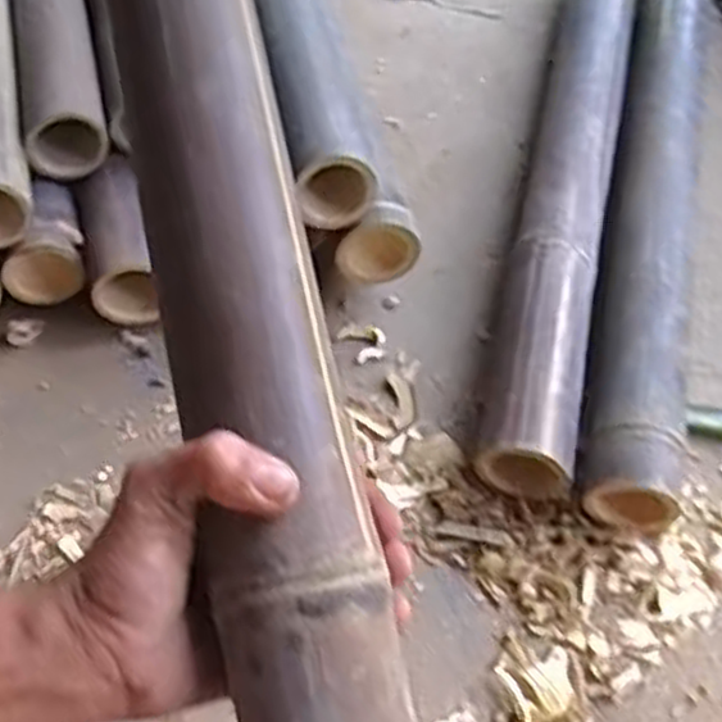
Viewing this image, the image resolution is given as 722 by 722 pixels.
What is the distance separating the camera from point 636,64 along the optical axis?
2.628 feet

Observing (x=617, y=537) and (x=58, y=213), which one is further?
(x=58, y=213)

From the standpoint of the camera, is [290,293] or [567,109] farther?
[567,109]

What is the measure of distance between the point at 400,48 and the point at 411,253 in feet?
0.967

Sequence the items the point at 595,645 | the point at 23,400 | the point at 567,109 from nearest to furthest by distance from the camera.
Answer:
the point at 595,645, the point at 23,400, the point at 567,109

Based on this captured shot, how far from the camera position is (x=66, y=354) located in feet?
2.244

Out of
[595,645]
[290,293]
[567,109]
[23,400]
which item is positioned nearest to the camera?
[290,293]

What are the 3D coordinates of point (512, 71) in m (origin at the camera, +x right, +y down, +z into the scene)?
(0.133, -0.258, 0.855)

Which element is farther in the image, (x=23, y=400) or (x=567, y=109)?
(x=567, y=109)

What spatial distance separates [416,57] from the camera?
87.6 cm

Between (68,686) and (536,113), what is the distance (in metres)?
0.637

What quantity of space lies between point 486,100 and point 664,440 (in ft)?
1.248

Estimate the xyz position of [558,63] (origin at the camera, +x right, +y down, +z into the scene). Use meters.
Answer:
(0.162, -0.247, 0.801)

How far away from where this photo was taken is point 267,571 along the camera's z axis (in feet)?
1.015

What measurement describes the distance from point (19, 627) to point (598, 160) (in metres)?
0.559

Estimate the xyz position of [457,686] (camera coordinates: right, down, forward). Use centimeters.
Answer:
(5.4, 18.5, 56.0)

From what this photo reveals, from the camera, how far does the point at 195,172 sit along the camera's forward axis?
335 millimetres

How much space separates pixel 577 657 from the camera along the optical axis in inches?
22.44

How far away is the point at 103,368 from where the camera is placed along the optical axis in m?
0.679

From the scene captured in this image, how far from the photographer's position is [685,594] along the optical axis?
592mm

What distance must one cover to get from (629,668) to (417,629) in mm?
120

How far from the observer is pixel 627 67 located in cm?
78.9

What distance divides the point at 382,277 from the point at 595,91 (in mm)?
237
